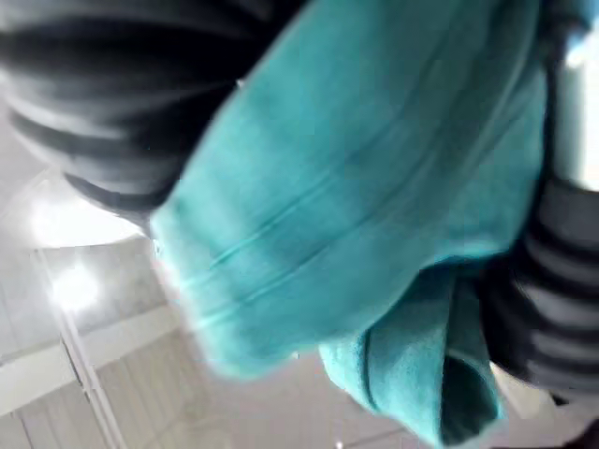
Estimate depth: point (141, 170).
7.6 centimeters
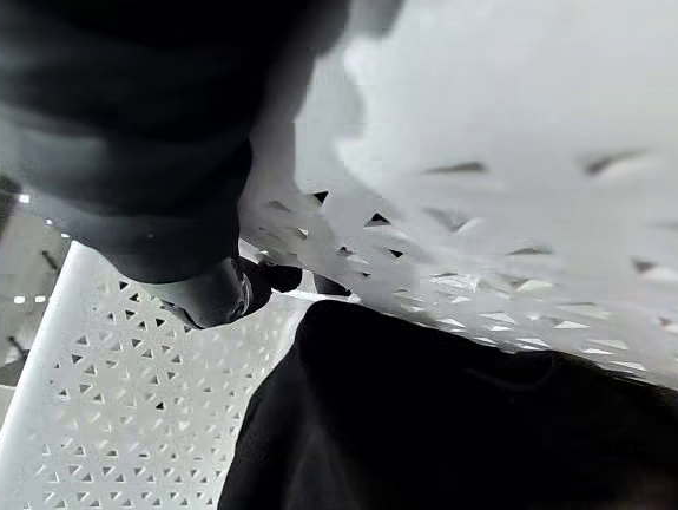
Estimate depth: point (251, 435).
13.1 centimeters
